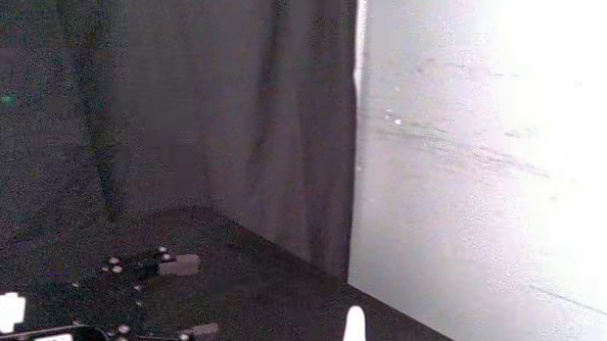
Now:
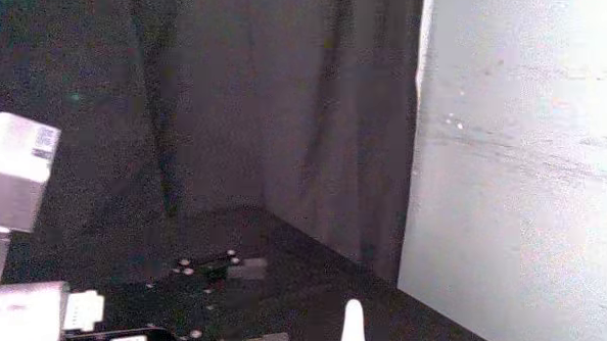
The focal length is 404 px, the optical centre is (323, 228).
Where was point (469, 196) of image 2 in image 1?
[410, 189]
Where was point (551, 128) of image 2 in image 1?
[479, 121]
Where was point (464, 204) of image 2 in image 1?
[405, 197]
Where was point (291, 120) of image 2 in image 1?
[233, 119]
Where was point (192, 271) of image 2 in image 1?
[121, 268]
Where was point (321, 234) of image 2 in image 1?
[269, 232]
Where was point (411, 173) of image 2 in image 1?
[355, 168]
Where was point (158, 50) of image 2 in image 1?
[89, 48]
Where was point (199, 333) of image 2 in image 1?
[127, 328]
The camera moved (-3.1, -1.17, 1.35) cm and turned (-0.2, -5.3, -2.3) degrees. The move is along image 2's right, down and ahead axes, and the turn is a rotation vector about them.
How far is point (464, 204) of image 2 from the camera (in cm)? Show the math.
Match in image 1: (405, 197)
Lens distortion: small
Without the rotation = (405, 197) rotated by (0.2, 5.3, 2.3) degrees = (446, 199)
Disparity in x = 446 - 464 = -18 px
Pixels from centre = 446 - 323 = 123 px
Depth = (focal length * move right - pixels from centre * move ahead) / disparity = (404 * (-3.1) - 123 * 1.35) / (-18) = (-1252.4 - 166.05) / (-18) = -1418.45 / (-18) = 78.8 cm
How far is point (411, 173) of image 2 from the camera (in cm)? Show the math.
Match in image 1: (355, 168)
Lens distortion: small
Without the rotation = (355, 168) rotated by (0.2, 5.3, 2.3) degrees = (395, 168)
Disparity in x = 395 - 411 = -16 px
Pixels from centre = 395 - 323 = 72 px
Depth = (focal length * move right - pixels from centre * move ahead) / disparity = (404 * (-3.1) - 72 * 1.35) / (-16) = (-1252.4 - 97.2) / (-16) = -1349.6 / (-16) = 84.3 cm
